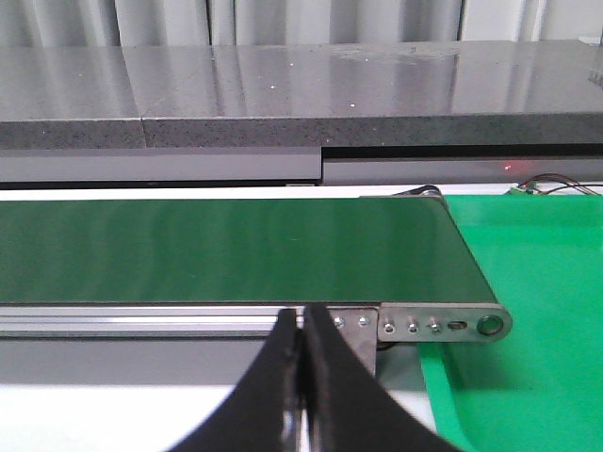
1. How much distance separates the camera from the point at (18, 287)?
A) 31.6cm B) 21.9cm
A)
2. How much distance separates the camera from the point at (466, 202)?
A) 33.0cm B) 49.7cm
B)
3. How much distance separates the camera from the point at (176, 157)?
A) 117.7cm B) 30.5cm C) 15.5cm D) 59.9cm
D)
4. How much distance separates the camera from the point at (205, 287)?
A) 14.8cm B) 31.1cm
B)
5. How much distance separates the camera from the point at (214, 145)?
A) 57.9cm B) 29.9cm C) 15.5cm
A)
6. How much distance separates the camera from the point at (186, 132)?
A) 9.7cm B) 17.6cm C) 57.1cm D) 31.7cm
C)
